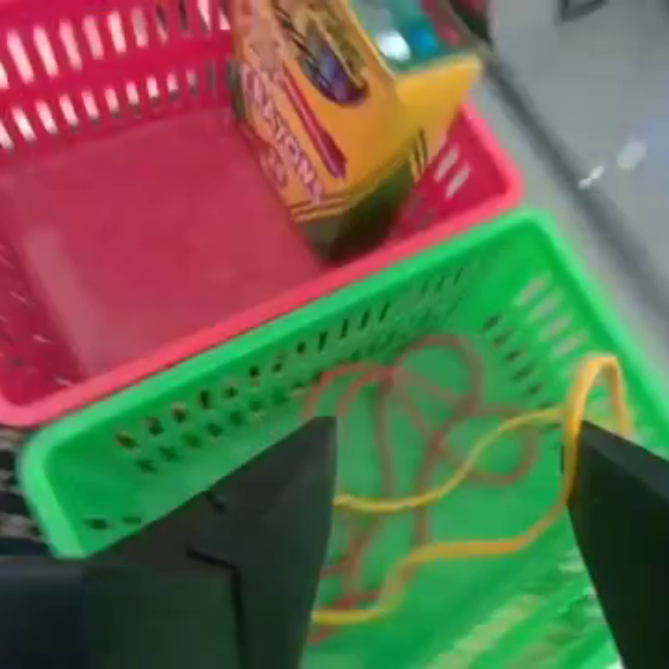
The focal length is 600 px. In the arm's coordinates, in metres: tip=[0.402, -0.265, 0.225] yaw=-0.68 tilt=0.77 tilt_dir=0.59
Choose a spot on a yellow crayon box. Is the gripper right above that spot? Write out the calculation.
Yellow crayon box: pixel (357, 67)
Spot straight below the gripper: (355, 496)
Offset right in the image ≈ -0.021 m
Offset up in the image ≈ 0.087 m
Image right, in the arm's axes = (cos(yaw), sin(yaw)) = (cos(-0.68), sin(-0.68)) = (0.778, -0.629)
Image up, in the arm's axes = (-sin(yaw), cos(yaw)) = (0.629, 0.778)
Move = offset right × image right + offset up × image up = -0.021 × (0.778, -0.629) + 0.087 × (0.629, 0.778) = (0.038, 0.081) m
New position = tip + move = (0.402, -0.265) + (0.038, 0.081) = (0.440, -0.184) m
Distance to move = √(0.038² + 0.081²) = 0.089 m
Lined up (within 0.02 m)? 0.089 ≥ 0.02, so no
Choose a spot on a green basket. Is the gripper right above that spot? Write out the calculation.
Green basket: pixel (121, 461)
Spot straight below the gripper: (355, 496)
Offset right in the image ≈ -0.066 m
Offset up in the image ≈ 0.004 m
Image right, in the arm's axes = (cos(yaw), sin(yaw)) = (cos(-0.68), sin(-0.68)) = (0.778, -0.629)
Image up, in the arm's axes = (-sin(yaw), cos(yaw)) = (0.629, 0.778)
Move = offset right × image right + offset up × image up = -0.066 × (0.778, -0.629) + 0.004 × (0.629, 0.778) = (-0.049, 0.045) m
New position = tip + move = (0.402, -0.265) + (-0.049, 0.045) = (0.353, -0.220) m
Distance to move = √((-0.049)² + 0.045²) = 0.067 m
Lined up (within 0.02 m)? 0.067 ≥ 0.02, so no
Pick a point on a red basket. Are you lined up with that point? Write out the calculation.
Red basket: pixel (108, 249)
Spot straight below the gripper: (355, 496)
Offset right in the image ≈ -0.086 m
Offset up in the image ≈ 0.076 m
Image right, in the arm's axes = (cos(yaw), sin(yaw)) = (cos(-0.68), sin(-0.68)) = (0.778, -0.629)
Image up, in the arm's axes = (-sin(yaw), cos(yaw)) = (0.629, 0.778)
Move = offset right × image right + offset up × image up = -0.086 × (0.778, -0.629) + 0.076 × (0.629, 0.778) = (-0.019, 0.113) m
New position = tip + move = (0.402, -0.265) + (-0.019, 0.113) = (0.383, -0.152) m
Distance to move = √((-0.019)² + 0.113²) = 0.115 m
Lined up (within 0.02 m)? 0.115 ≥ 0.02, so no
